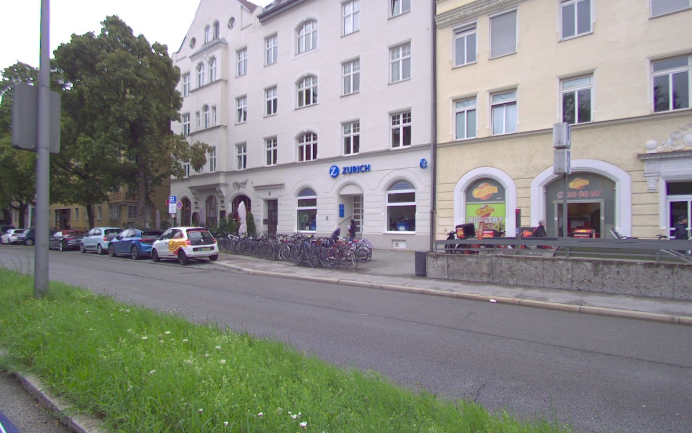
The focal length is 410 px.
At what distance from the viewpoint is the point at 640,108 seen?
15.8m

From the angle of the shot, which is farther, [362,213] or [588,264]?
[362,213]

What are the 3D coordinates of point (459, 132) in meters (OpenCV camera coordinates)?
(5.52, -3.96, 20.32)

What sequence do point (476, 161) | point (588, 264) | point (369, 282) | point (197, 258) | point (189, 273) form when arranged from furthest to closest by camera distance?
point (476, 161)
point (197, 258)
point (189, 273)
point (369, 282)
point (588, 264)

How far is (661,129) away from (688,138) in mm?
851

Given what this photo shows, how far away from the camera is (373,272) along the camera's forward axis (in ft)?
45.1

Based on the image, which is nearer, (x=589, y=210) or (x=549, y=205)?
(x=549, y=205)

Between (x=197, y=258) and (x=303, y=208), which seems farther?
(x=303, y=208)

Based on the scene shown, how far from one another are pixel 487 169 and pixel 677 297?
11.2m

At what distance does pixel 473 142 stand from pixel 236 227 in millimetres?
16298

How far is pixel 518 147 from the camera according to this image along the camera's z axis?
1834 centimetres

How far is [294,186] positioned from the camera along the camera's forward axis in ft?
87.8

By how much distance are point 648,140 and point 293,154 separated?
18341 millimetres

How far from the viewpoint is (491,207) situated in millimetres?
19199

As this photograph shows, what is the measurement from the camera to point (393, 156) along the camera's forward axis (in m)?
22.1

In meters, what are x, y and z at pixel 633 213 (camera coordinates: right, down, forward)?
(10.60, -0.10, 15.87)

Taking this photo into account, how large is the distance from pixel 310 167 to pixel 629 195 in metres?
16.3

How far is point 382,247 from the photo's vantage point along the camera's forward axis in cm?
2235

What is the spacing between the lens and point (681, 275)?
8.45m

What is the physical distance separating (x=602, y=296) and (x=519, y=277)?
1.73 m

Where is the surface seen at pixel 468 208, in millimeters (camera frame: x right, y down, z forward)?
(5785, -381, 19846)

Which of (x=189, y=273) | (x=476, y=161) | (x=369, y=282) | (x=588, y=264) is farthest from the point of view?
(x=476, y=161)

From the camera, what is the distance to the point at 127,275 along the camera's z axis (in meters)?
13.3
